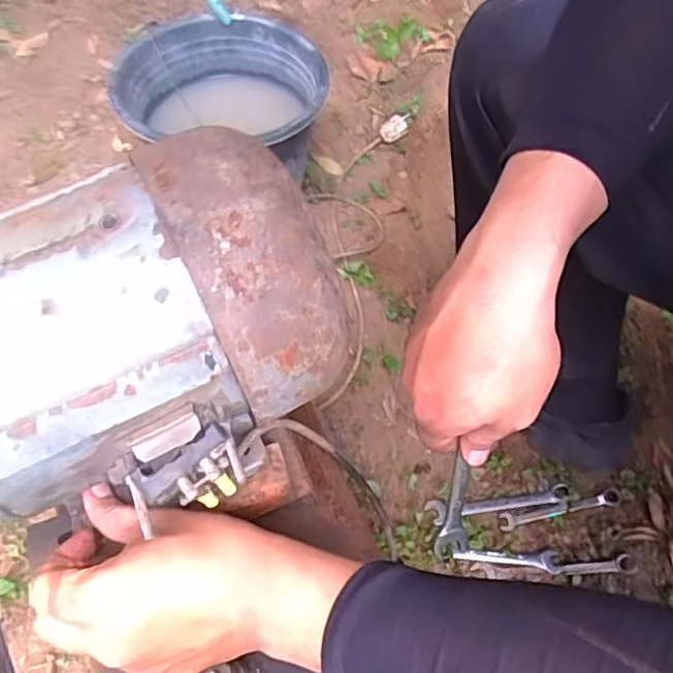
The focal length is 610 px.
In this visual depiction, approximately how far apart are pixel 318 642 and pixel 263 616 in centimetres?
3.2

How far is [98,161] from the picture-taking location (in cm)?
100.9

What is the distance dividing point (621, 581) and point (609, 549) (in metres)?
0.035

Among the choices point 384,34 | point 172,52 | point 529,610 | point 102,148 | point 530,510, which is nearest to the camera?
point 529,610

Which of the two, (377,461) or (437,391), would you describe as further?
(377,461)

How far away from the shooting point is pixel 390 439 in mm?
777

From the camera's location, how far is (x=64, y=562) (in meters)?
0.337

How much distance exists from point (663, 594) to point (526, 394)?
506mm

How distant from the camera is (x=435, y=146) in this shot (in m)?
1.033

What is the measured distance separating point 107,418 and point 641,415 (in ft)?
2.308

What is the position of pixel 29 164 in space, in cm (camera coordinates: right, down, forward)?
(-49.5, -27.7, 98.7)

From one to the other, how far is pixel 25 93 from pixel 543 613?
1149mm

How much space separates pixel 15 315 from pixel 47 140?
86.0cm

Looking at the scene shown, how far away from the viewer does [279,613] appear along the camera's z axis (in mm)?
302

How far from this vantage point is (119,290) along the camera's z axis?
287 millimetres

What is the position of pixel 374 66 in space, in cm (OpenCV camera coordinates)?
(6.8, -48.5, 110.1)

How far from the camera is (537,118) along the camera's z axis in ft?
1.103

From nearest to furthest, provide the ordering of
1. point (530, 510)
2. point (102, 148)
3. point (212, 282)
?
point (212, 282), point (530, 510), point (102, 148)

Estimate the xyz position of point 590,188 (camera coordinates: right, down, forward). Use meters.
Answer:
(0.129, -0.075, 0.311)

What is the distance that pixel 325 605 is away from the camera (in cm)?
29.1

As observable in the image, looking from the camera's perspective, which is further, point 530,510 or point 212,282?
point 530,510

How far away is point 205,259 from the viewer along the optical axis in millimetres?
287

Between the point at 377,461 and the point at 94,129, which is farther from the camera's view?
the point at 94,129
